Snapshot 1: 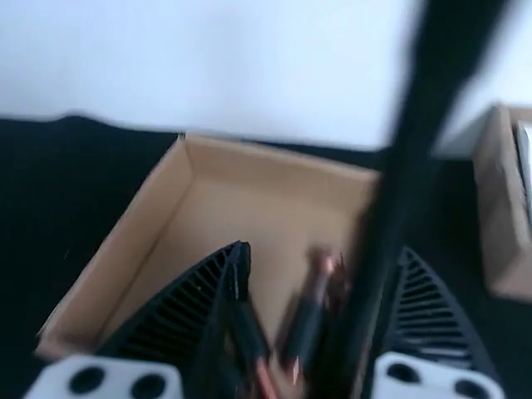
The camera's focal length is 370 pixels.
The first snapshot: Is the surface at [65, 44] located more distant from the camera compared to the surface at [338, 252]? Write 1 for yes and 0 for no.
1
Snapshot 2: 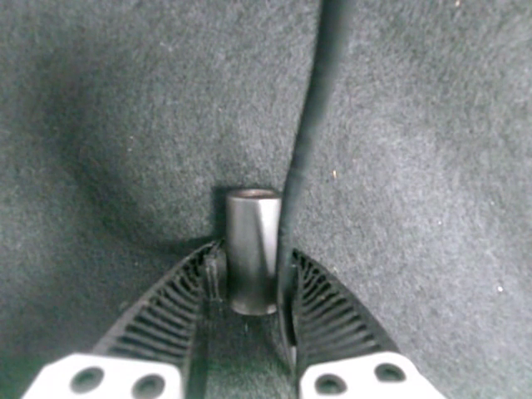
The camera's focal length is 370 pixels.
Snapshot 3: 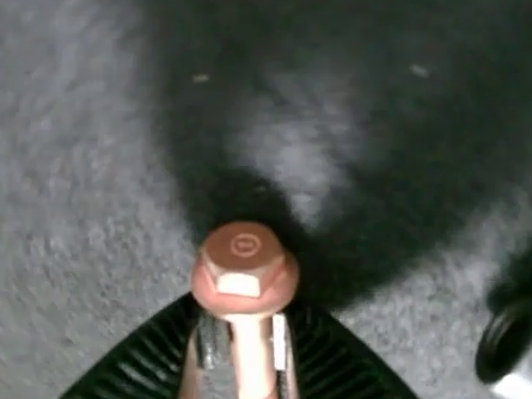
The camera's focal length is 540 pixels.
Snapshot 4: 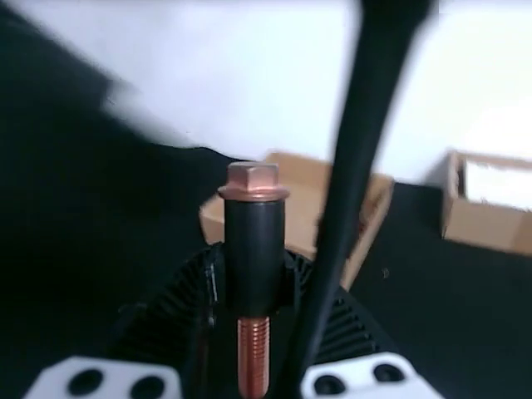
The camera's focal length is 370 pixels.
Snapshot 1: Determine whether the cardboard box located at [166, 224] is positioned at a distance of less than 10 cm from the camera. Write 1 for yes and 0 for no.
0
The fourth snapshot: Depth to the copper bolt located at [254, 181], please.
About 11.3 cm from the camera.
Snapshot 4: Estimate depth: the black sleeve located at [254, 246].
Roughly 11.5 cm from the viewpoint.
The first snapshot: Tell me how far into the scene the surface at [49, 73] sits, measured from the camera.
Depth: 30.9 cm.
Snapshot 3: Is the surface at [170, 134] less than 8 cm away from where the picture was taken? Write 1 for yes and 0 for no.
0
